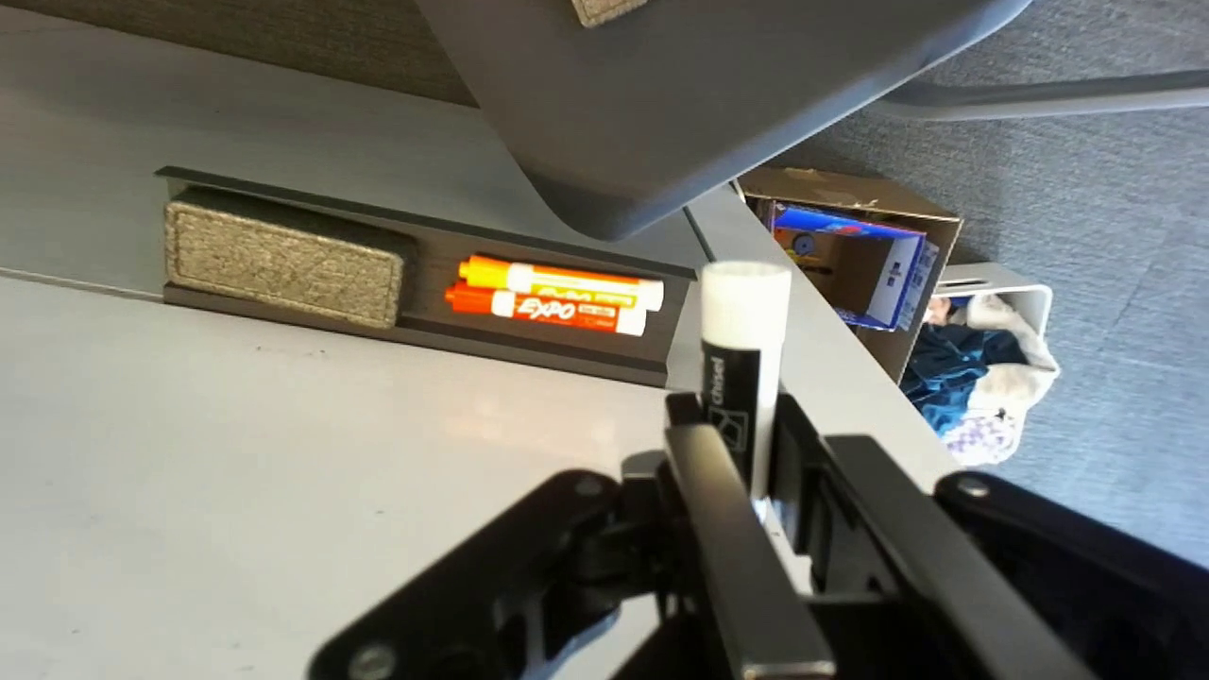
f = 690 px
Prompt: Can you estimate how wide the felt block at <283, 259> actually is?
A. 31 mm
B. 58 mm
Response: B

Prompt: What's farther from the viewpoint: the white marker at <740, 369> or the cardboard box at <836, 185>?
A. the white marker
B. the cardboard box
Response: B

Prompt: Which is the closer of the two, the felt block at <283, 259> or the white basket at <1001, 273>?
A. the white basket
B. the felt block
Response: B

